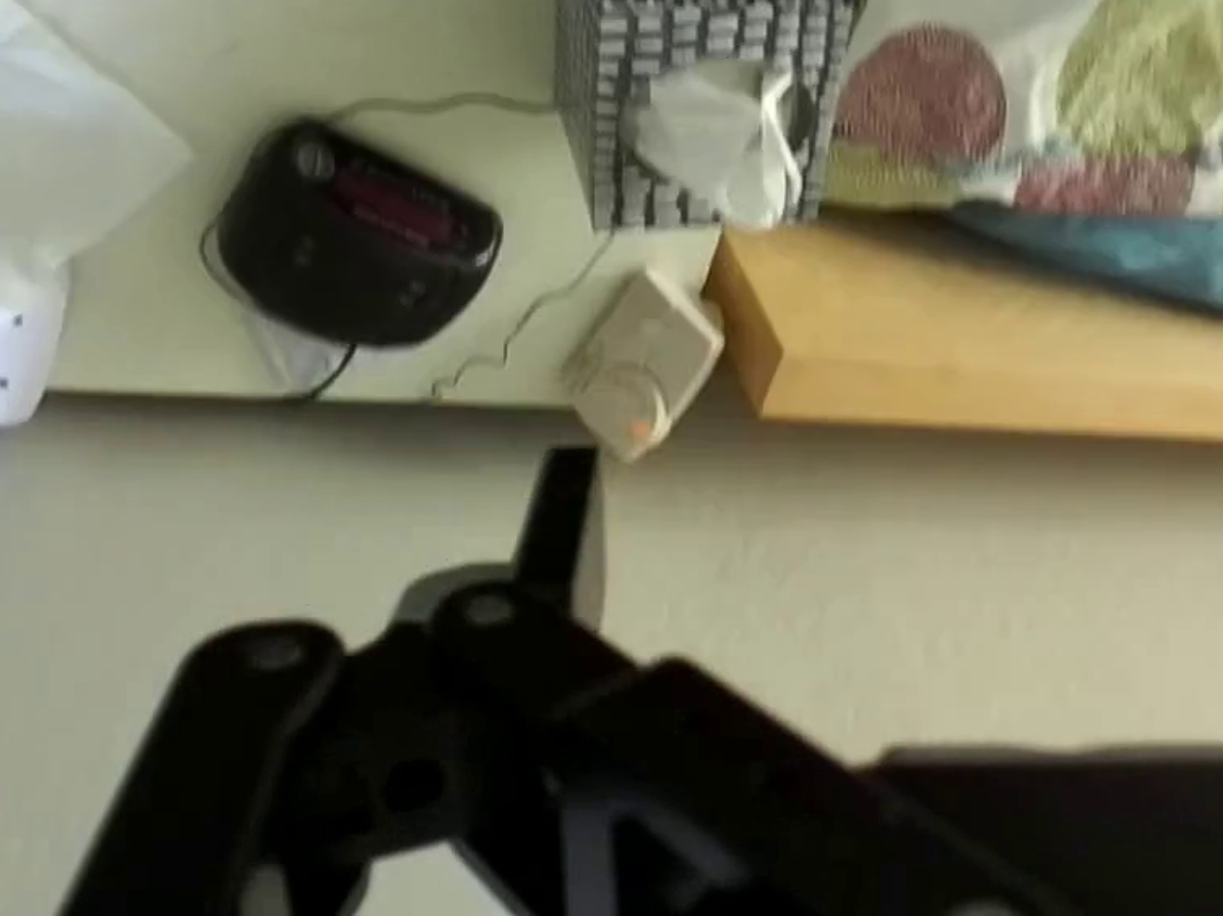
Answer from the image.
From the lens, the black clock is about 25 inches away.
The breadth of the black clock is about 5 inches.
